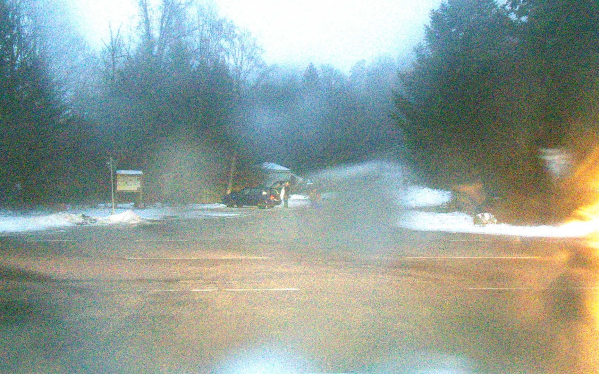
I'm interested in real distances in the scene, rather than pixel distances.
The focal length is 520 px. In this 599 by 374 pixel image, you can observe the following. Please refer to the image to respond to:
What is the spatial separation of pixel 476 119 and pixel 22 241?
27.6 meters

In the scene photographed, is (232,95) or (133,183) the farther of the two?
(232,95)

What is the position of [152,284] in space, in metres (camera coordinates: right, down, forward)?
(-2.31, 1.45, 8.16)

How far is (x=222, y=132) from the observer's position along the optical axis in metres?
36.4

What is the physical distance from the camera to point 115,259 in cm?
1055

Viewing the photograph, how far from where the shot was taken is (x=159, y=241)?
46.3 ft

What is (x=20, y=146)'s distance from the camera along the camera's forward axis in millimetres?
22113

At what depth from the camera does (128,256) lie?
11.1 meters

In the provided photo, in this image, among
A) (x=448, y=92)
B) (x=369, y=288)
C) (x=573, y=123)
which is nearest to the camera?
(x=369, y=288)

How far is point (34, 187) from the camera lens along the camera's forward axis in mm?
25782

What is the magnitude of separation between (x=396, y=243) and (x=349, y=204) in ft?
93.2

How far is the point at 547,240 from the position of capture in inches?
603

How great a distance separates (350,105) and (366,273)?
59.6 metres

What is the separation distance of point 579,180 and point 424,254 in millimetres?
27145

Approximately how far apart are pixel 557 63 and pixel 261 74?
2165 cm

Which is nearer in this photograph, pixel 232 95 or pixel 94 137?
pixel 94 137

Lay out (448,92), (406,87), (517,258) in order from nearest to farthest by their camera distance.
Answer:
1. (517,258)
2. (448,92)
3. (406,87)

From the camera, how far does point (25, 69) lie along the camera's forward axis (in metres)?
21.4

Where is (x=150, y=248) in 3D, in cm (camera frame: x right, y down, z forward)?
(-358, 141, 1249)

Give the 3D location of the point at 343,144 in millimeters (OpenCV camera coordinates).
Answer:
(5962, -5438, 69246)

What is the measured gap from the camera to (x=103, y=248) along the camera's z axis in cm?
1228

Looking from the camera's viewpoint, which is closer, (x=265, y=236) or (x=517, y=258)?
(x=517, y=258)

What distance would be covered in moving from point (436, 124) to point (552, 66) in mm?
8638
